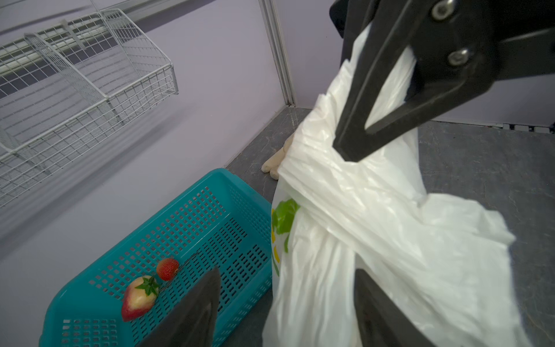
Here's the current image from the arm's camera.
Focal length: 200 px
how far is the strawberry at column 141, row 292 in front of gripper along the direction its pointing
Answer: 16.3 cm.
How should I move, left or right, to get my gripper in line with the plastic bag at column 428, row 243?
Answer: Right.
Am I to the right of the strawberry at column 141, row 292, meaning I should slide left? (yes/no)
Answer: Yes.
